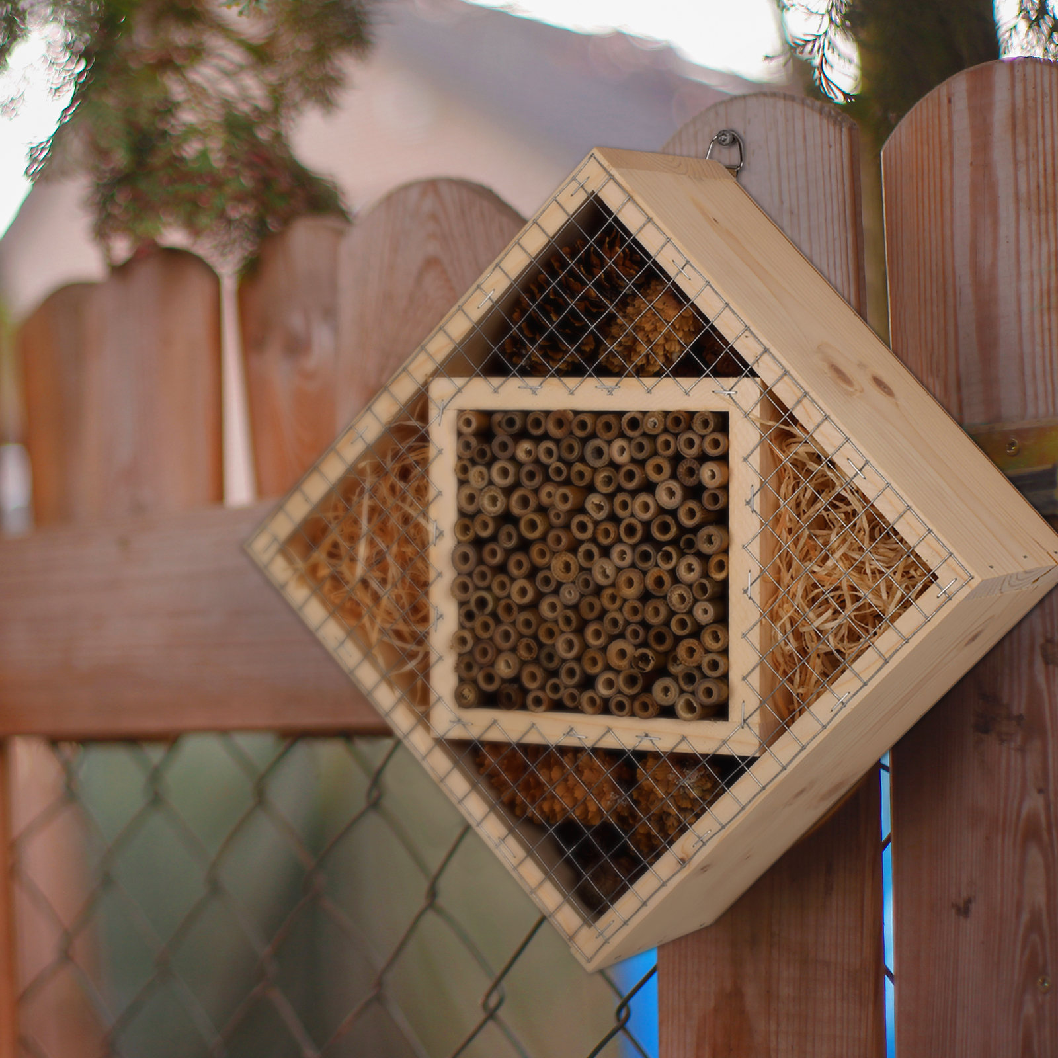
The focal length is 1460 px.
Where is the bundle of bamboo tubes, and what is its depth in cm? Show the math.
Pixel: (592, 562)
Opposite edges: (576, 412), (613, 714)
Apparent size = √((613 - 576)² + (714 - 412)²) = 304 px
True size ≈ 15.5 cm
Depth = focal length · true size / apparent size = 1460 · 15.5 / 304 = 74.4 cm
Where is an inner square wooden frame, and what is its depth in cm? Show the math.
Pixel: (740, 563)
Opposite edges: (576, 379), (639, 744)
Apparent size = √((639 - 576)² + (744 - 379)²) = 370 px
True size ≈ 18.6 cm
Depth = focal length · true size / apparent size = 1460 · 18.6 / 370 = 73.4 cm
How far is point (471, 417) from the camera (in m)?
0.766
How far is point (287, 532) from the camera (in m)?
0.811
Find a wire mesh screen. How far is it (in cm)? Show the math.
Pixel: (606, 557)
Opposite edges: (574, 176), (650, 899)
Apparent size = √((650 - 574)² + (899 - 176)²) = 727 px
True size ≈ 37.2 cm
Depth = focal length · true size / apparent size = 1460 · 37.2 / 727 = 74.7 cm
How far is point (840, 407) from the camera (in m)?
0.677
